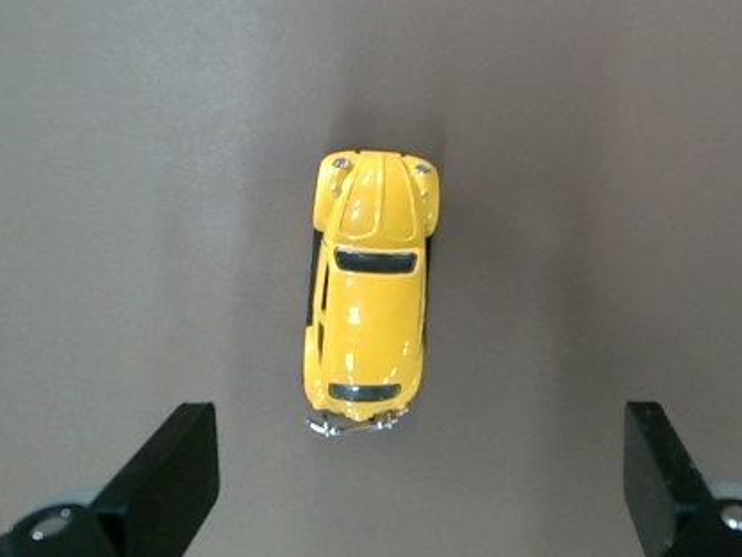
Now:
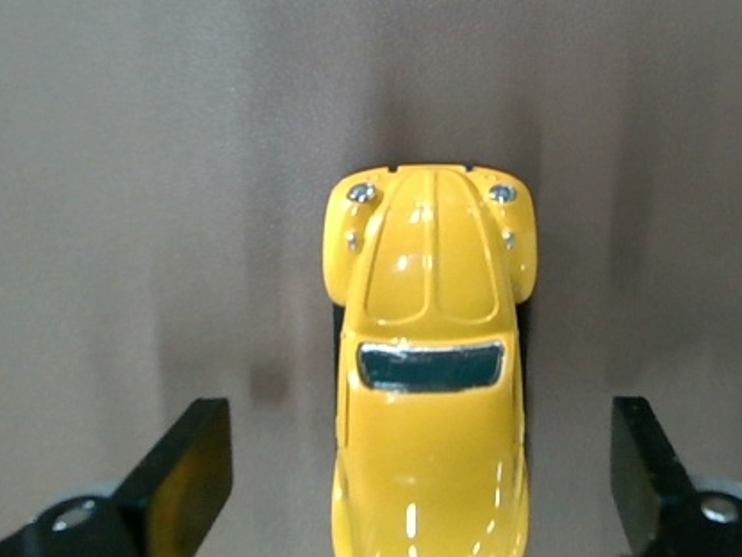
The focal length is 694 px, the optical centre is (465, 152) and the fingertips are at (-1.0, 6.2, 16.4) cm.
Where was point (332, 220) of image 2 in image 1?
[323, 176]
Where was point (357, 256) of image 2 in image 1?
[337, 198]
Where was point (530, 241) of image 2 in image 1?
[436, 200]
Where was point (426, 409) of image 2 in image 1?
[372, 283]
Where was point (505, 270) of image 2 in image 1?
[421, 214]
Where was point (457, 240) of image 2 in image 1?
[395, 193]
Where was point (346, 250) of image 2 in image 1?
[331, 195]
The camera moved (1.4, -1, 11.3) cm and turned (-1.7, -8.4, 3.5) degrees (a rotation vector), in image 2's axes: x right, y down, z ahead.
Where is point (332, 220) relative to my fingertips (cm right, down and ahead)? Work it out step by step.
Same point in image 1: (323, 176)
Lens distortion: small
Corrected for the turn = (323, 176) rotated by (1.7, 8.4, -3.5) degrees = (428, 161)
Parallax in x = 428 - 332 = 96 px
Pixels from centre = 428 - 465 = -37 px
Depth = (focal length * move right - pixels from centre * move ahead) / parallax = (694 * 1.4 - (-37) * 11.3) / 96 = (971.6 - (-418.1)) / 96 = 1389.7 / 96 = 14.5 cm
Right of the camera = (x - centre x) * depth / focal length = (332 - 465) * 14.5 / 694 = -2.8 cm
Down from the camera = (y - centre y) * depth / focal length = (220 - 152) * 14.5 / 694 = 1.4 cm
Offset = (right, down, depth) - fingertips = (-2.8, 1.4, 14.5) - (-1.0, 6.2, 16.4) = (-1.8, -4.8, -1.9) cm
Is that point where the fingertips would close? no
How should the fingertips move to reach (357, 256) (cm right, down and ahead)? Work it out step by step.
Same point in image 1: (337, 198)
Lens distortion: small
Corrected for the turn = (337, 198) rotated by (1.7, 8.4, -3.5) degrees = (443, 181)
Parallax in x = 443 - 357 = 86 px
Pixels from centre = 443 - 465 = -22 px
Depth = (focal length * move right - pixels from centre * move ahead) / parallax = (694 * 1.4 - (-22) * 11.3) / 86 = (971.6 - (-248.6)) / 86 = 1220.2 / 86 = 14.2 cm
Right of the camera = (x - centre x) * depth / focal length = (357 - 465) * 14.2 / 694 = -2.2 cm
Down from the camera = (y - centre y) * depth / focal length = (256 - 152) * 14.2 / 694 = 2.1 cm
Offset = (right, down, depth) - fingertips = (-2.2, 2.1, 14.2) - (-1.0, 6.2, 16.4) = (-1.2, -4.1, -2.2) cm
Is that point where the fingertips would close? no
